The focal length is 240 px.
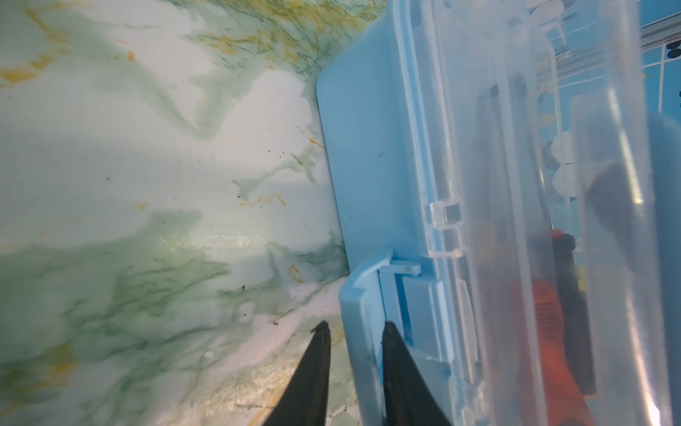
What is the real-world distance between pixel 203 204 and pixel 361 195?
0.07 meters

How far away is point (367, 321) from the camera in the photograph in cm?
8.9

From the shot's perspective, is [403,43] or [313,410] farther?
[403,43]

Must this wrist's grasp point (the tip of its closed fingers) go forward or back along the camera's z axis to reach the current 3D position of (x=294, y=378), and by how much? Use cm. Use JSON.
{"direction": "back", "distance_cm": 2.8}

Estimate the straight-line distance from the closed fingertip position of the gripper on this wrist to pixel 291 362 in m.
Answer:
0.06

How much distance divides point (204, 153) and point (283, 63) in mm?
65

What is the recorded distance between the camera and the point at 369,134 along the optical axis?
0.384 feet

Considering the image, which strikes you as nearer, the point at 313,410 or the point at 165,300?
the point at 313,410

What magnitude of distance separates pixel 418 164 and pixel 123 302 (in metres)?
0.12

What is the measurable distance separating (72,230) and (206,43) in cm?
8.5

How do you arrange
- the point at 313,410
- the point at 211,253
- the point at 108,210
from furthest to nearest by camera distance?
the point at 211,253, the point at 108,210, the point at 313,410

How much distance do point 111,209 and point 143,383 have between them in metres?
0.06

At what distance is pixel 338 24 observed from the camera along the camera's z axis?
0.537 ft

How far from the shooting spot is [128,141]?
8.9cm

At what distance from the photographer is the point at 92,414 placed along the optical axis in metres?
0.08

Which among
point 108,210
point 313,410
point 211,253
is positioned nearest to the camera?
point 313,410

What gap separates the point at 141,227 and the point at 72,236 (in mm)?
17

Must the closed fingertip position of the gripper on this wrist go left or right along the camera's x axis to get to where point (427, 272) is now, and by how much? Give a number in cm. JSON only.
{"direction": "right", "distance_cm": 3.0}

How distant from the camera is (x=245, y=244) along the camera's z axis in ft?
0.38

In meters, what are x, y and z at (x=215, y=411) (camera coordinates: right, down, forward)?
(-0.061, 0.086, 0.102)

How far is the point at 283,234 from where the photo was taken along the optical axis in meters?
0.13

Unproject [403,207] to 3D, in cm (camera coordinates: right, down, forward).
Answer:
(2.2, 0.4, 10.7)

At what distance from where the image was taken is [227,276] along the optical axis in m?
0.11

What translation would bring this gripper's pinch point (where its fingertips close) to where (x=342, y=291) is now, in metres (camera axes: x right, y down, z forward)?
(-0.004, -0.017, -0.001)

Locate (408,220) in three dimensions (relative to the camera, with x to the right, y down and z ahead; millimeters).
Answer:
(23, 9, 105)

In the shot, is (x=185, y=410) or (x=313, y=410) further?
(x=185, y=410)

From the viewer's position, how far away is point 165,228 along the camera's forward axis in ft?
0.31
